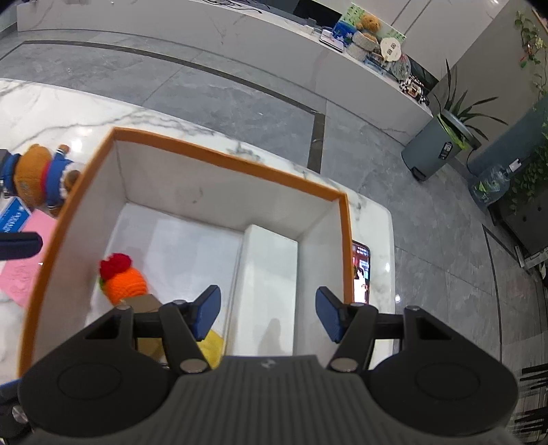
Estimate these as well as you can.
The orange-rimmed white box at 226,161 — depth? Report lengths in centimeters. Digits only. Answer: 20.0
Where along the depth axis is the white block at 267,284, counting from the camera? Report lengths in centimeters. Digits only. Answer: 25.1
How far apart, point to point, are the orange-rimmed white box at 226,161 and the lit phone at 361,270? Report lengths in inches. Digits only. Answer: 9.1
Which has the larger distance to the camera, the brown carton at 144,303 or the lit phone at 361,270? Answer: lit phone
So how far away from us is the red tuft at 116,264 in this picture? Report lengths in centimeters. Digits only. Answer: 19.5
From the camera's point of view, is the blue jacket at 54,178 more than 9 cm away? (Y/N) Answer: Y
